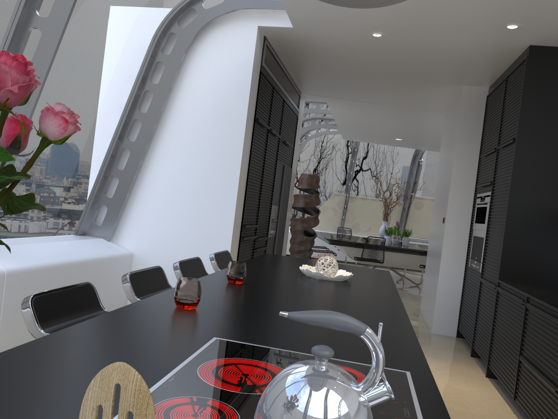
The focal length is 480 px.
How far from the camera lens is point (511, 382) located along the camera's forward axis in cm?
357

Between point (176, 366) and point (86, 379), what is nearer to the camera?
point (86, 379)

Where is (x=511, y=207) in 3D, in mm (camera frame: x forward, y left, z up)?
(4175, -2008, 21)

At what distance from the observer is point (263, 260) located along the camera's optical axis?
137 inches

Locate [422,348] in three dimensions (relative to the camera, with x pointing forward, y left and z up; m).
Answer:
(4.91, -1.46, -1.41)

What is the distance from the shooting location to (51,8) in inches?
130

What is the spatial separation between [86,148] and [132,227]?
2.93 ft

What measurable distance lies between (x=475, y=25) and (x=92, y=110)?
10.7ft

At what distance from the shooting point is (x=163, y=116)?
15.4 ft

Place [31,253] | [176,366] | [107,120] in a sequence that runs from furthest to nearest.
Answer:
[107,120] → [31,253] → [176,366]

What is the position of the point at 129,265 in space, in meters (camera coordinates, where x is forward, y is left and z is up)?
(4.69, 1.45, -0.55)

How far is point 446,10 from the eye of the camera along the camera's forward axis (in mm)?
3698

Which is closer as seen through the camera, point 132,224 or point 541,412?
point 541,412

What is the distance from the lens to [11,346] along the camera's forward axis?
10.6ft

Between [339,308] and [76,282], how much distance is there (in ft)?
8.55

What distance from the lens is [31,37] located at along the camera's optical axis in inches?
127

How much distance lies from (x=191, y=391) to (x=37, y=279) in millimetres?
2854

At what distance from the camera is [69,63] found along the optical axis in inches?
144

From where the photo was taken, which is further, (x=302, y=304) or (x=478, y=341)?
(x=478, y=341)

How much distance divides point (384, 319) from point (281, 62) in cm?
422

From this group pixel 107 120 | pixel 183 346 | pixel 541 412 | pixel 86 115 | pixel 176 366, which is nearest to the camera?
pixel 176 366

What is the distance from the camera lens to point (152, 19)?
4386 millimetres

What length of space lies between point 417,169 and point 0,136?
39.9ft
